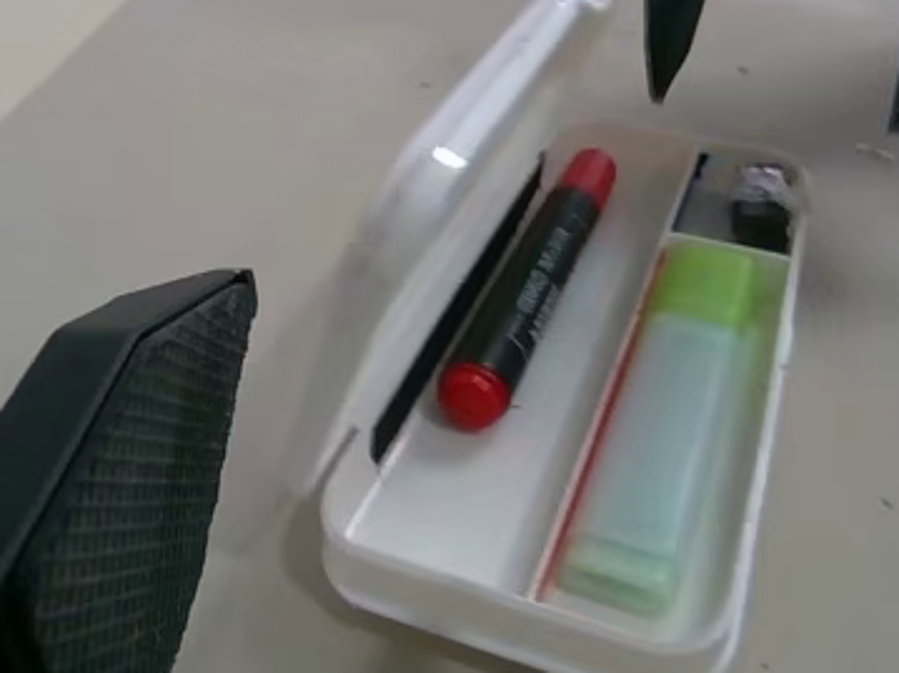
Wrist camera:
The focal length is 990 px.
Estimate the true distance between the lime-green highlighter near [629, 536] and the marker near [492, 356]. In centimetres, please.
Approximately 5.7cm.
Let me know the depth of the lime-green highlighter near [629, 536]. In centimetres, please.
20.7cm, roughly.
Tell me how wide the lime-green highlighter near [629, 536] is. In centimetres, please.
About 2.5cm.
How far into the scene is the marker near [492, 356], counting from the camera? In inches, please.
Roughly 9.5in.
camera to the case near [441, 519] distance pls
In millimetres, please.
I'd say 212mm.
